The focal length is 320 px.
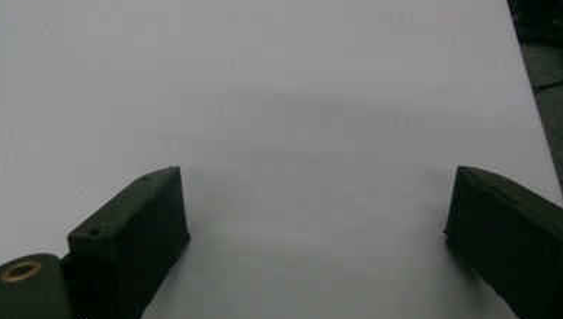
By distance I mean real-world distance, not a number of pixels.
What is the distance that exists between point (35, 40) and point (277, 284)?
0.545 ft

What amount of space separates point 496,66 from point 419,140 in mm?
59

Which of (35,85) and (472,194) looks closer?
(472,194)

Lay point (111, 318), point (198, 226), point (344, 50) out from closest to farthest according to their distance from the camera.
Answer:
point (111, 318) < point (198, 226) < point (344, 50)

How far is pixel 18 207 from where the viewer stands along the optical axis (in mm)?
117

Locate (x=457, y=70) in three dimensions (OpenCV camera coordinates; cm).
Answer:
(8.1, -4.1, 14.3)

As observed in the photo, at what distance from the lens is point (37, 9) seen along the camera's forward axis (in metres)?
0.171

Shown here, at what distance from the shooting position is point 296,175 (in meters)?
0.121

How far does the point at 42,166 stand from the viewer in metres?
0.125

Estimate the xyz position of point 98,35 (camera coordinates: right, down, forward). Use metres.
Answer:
(-0.091, -0.062, 0.160)

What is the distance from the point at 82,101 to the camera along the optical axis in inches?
5.50

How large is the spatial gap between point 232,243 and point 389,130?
7.6 cm

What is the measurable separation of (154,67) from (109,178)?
0.058 m

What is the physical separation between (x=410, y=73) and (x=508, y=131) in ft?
0.154

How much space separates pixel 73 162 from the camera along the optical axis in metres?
0.125

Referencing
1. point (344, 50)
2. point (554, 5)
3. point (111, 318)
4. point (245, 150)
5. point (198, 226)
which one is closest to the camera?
point (111, 318)

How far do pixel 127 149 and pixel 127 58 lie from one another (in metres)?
0.051

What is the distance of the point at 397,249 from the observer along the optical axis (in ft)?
0.352

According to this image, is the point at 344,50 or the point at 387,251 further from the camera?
the point at 344,50

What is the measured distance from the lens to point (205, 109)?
13.6 cm

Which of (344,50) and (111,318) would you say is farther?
(344,50)

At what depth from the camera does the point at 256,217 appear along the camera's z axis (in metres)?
0.114

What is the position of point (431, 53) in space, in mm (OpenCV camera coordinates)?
(71, -51, 148)
